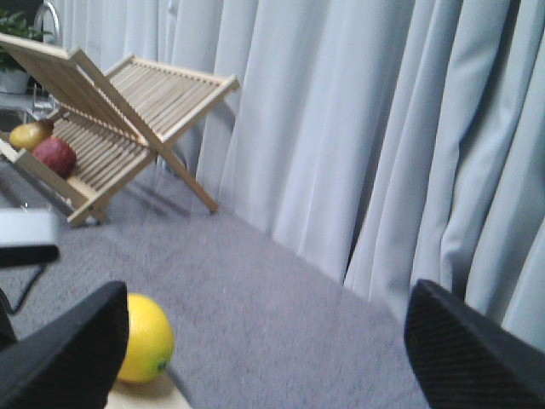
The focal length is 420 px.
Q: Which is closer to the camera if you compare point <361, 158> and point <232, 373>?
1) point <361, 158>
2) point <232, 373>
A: 2) point <232, 373>
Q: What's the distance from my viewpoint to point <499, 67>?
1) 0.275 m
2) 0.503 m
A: 2) 0.503 m
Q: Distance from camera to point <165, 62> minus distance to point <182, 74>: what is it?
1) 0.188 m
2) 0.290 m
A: 1) 0.188 m
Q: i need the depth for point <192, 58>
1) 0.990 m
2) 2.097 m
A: 1) 0.990 m
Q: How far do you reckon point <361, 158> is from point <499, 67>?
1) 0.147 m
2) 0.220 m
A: 2) 0.220 m
